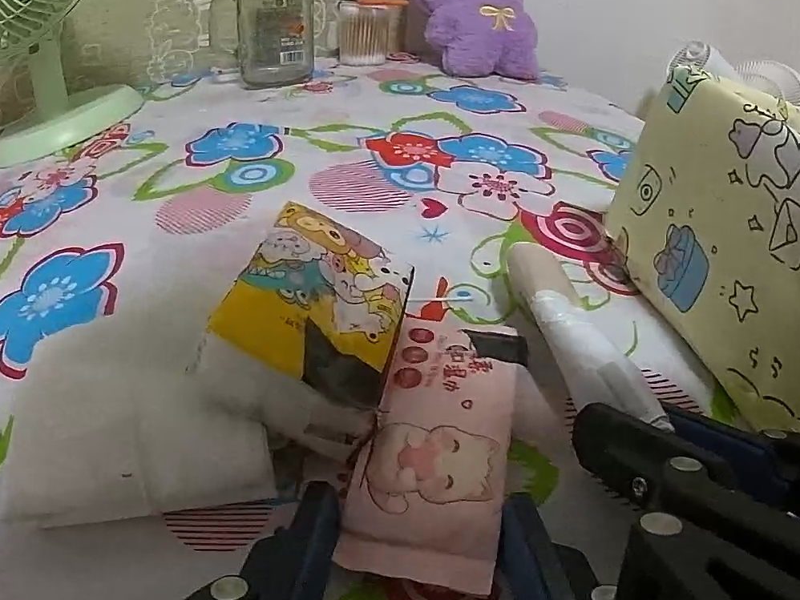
Query: Would you mind estimating how wide the pink pouch seen at (x=426, y=493) is in centimeters? Round it.
Result: 4 cm
Query: Who is nearer to the camera, the yellow cartoon tissue pack seen at (x=301, y=337) or the purple plush seen at (x=479, y=26)?
Result: The yellow cartoon tissue pack
Query: At what distance from the camera does the pink pouch seen at (x=426, y=493) appear in centimeters? Round it.
Result: 12 cm
